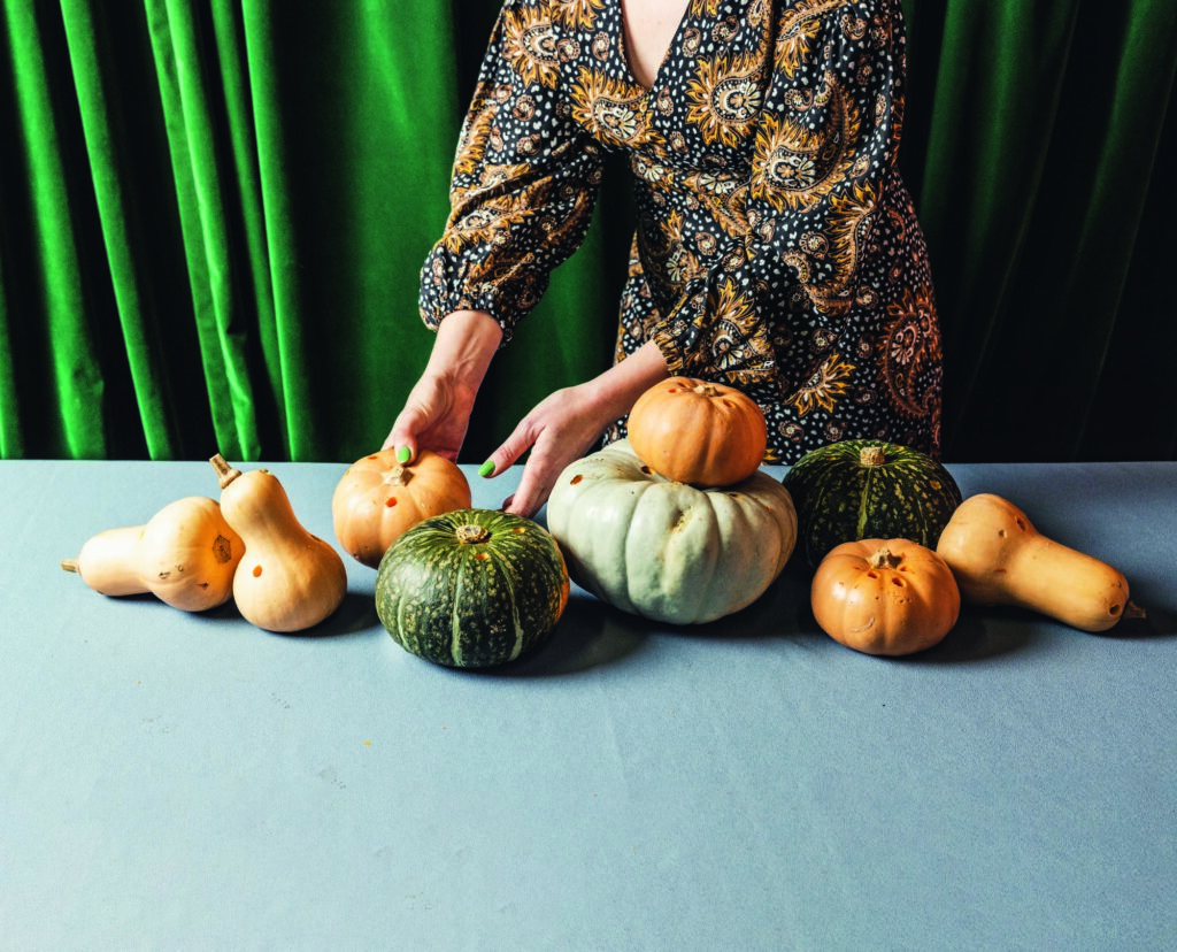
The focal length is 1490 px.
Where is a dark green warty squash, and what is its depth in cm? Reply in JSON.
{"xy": [472, 589], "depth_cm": 136.9}
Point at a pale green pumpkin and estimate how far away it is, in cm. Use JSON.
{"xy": [670, 537], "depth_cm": 142.3}
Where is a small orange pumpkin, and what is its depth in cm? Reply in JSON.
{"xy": [885, 597], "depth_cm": 140.6}
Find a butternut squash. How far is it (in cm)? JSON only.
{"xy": [1028, 566], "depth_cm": 147.1}
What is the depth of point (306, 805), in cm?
125.3
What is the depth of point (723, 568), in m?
1.433
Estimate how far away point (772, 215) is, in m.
1.695
